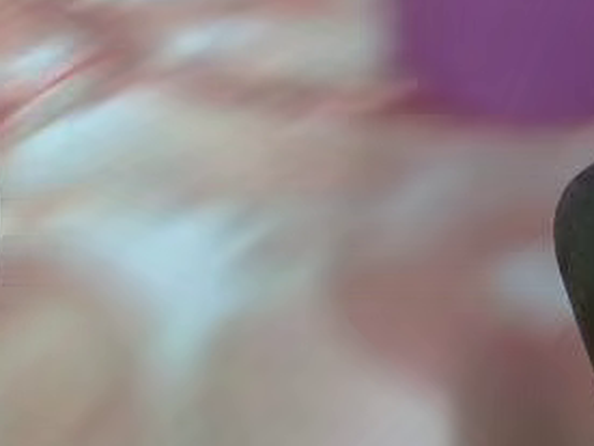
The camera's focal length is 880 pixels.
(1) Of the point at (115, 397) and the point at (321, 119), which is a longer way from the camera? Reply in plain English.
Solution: From the camera's viewpoint, the farther of the point at (115, 397) and the point at (321, 119) is the point at (321, 119).
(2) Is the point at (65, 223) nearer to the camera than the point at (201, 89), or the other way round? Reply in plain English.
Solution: Of the point at (201, 89) and the point at (65, 223), the one in front from the camera's view is the point at (65, 223).
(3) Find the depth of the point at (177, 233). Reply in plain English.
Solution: The estimated depth of the point at (177, 233) from the camera is 6.6 inches.
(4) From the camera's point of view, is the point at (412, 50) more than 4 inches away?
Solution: yes
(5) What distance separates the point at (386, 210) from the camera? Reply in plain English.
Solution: The point at (386, 210) lies at roughly 6.8 inches from the camera.
